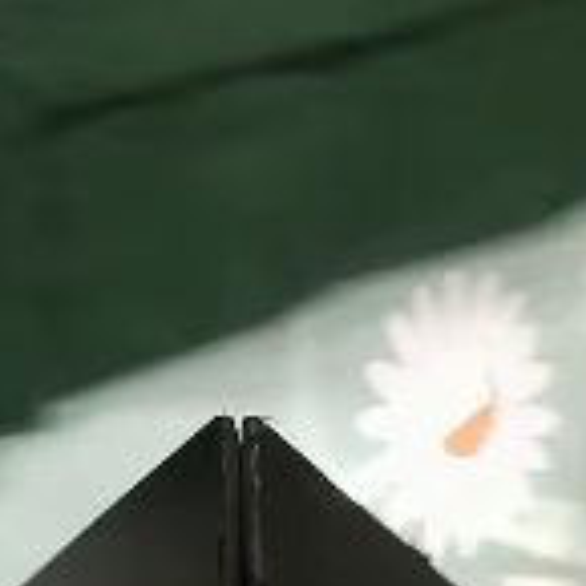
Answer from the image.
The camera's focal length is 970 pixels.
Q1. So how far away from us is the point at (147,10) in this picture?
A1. 0.303m.

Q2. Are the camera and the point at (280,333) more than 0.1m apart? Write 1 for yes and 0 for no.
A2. 1

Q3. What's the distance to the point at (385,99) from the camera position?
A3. 0.371m.

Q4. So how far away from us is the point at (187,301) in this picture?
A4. 0.315m.

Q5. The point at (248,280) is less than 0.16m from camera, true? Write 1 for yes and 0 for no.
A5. 0

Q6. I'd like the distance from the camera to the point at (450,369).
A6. 0.397m.

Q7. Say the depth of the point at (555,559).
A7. 0.445m.

